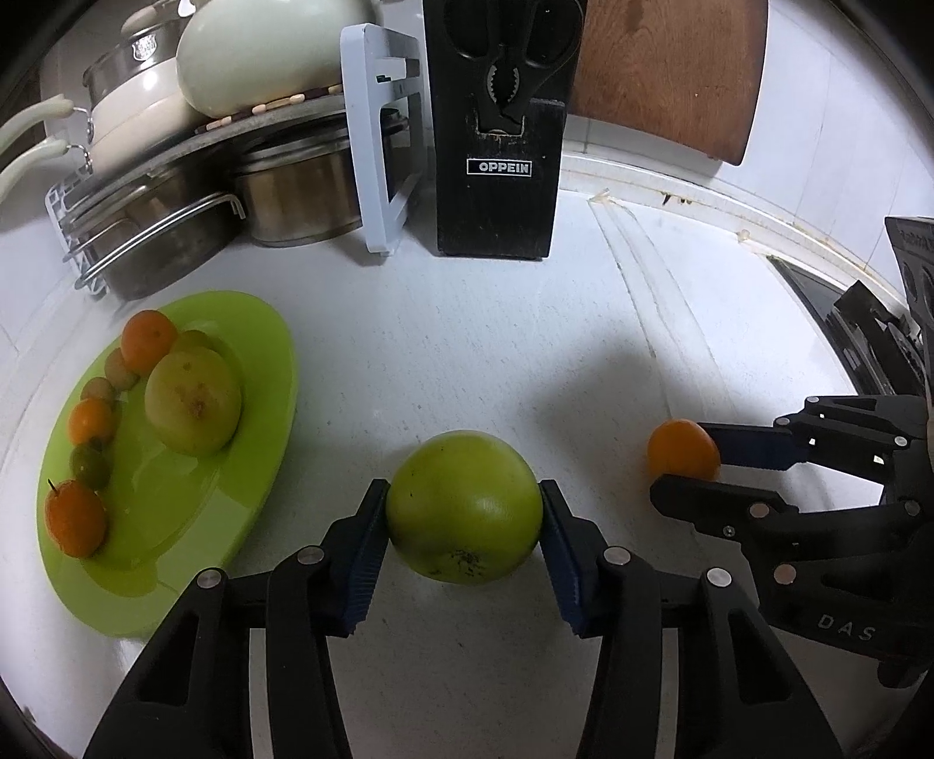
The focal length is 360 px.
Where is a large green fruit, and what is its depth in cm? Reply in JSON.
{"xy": [465, 499], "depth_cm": 9.0}
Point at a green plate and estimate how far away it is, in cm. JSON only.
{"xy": [180, 515], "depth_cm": 12.1}
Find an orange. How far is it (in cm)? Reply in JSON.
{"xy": [682, 449], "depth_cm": 12.1}
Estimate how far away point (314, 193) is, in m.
0.234
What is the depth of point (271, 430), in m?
0.136
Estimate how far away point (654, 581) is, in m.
0.065
